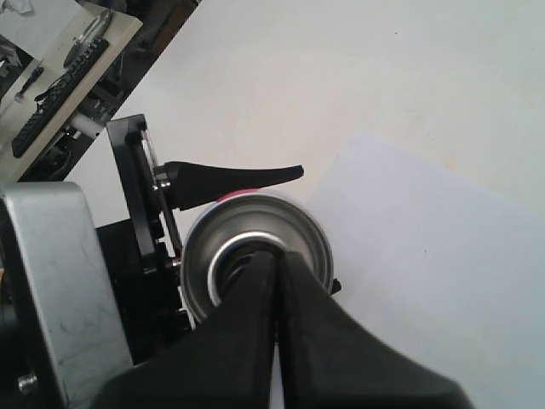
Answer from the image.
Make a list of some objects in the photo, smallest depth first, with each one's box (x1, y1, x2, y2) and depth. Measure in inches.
white paper sheet: [308, 135, 545, 409], 10.1 in
black keyboard: [12, 37, 109, 158], 49.7 in
silver oval object: [63, 9, 112, 68], 57.4 in
white paper sheet: [0, 0, 81, 60], 78.5 in

